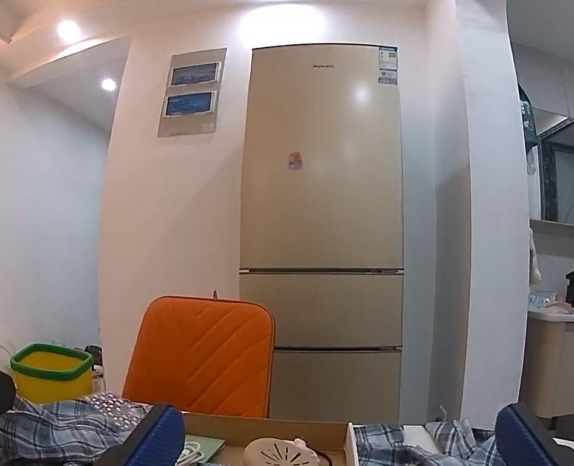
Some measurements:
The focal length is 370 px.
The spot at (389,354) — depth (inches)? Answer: 43.0
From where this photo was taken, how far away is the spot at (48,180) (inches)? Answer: 110.0
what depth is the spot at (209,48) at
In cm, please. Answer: 184.9
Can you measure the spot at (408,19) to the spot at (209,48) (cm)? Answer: 107.1
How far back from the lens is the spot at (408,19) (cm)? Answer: 172.6
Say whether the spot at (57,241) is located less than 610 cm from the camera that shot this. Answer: yes
